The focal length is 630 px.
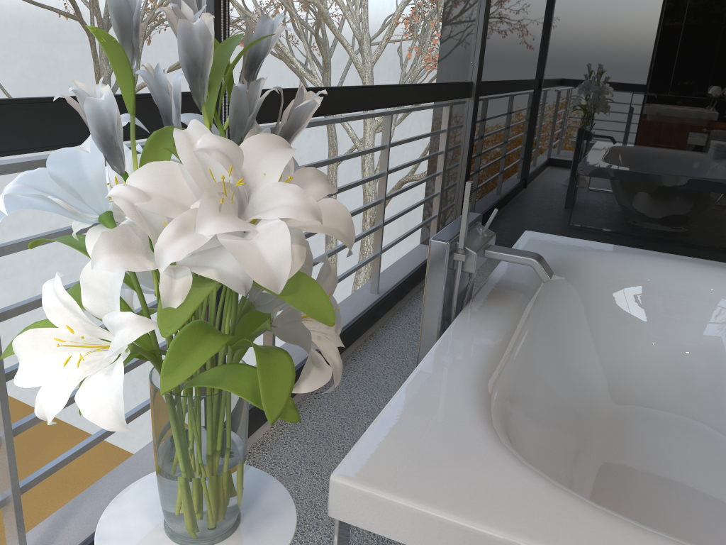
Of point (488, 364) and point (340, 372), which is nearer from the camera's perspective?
point (340, 372)

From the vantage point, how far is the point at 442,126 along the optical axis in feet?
20.3

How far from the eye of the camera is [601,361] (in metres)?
2.39

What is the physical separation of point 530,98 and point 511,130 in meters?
0.21

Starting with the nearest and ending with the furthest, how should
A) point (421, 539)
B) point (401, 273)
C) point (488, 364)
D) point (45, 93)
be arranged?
point (421, 539)
point (488, 364)
point (45, 93)
point (401, 273)

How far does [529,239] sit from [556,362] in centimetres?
67

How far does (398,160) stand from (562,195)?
1.02m

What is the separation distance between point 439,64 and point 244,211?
5541mm

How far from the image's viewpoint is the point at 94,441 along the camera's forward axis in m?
3.59

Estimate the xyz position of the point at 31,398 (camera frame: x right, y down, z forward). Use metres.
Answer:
(-1.17, 0.47, 2.23)

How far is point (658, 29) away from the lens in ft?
11.1

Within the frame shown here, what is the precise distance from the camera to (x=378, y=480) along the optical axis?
3.53ft

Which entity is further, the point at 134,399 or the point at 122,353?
the point at 134,399

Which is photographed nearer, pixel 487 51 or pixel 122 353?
pixel 122 353

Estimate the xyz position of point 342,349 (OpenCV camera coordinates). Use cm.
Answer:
(-9, 35, 263)

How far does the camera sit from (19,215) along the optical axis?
7.39 ft

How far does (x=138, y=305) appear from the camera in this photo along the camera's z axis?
2366 mm

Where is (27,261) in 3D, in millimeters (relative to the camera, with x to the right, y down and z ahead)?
(-1230, -17, 2303)

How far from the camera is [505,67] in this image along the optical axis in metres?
3.76

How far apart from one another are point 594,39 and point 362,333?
7.08 ft

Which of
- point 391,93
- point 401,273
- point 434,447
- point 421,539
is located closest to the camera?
point 421,539

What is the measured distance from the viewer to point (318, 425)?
6.95ft

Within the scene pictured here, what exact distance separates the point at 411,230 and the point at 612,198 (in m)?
2.15
